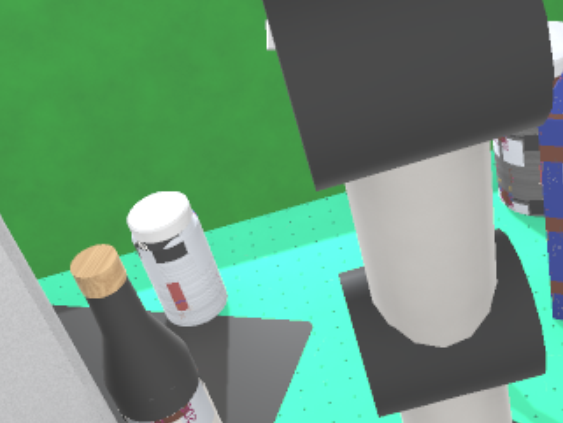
The jar at 178,258 or the bottle at 160,392, which one's closer? Answer in a sentence.
Answer: It's the bottle.
From the camera, how far is the surface at 183,225? Tell me briefly.
Answer: Somewhere near 76.2 centimetres.
Tell me how far it is between the bottle at 160,392 and the jar at 178,258. Tell me briefly.
Answer: Around 21.1 centimetres, point to point.
Please tell me the depth of the surface at 109,355 as seen from the camera. Tell me briefly.
Answer: Depth: 56.8 centimetres.
Tell me which of the surface at 2,408 and the surface at 472,416 is more distant from the lens. Tell me briefly.
Answer: Looks like the surface at 472,416.
What distance is the surface at 186,404 from the camera at? Answer in a sentence.
Answer: The camera is 59.0 centimetres from the surface at 186,404.
